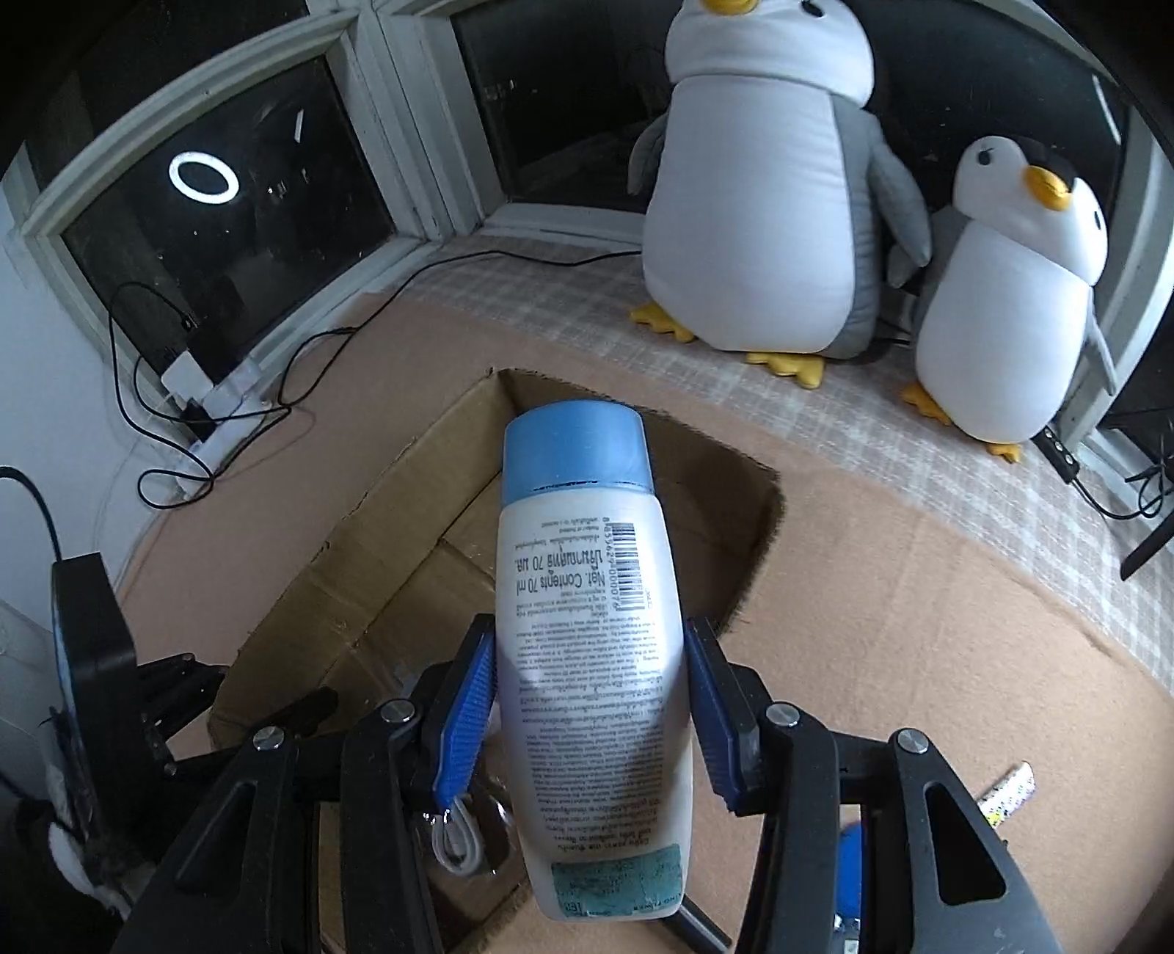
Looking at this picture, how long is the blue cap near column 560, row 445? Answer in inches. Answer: 1.5
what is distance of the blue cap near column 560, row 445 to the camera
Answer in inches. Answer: 4.4
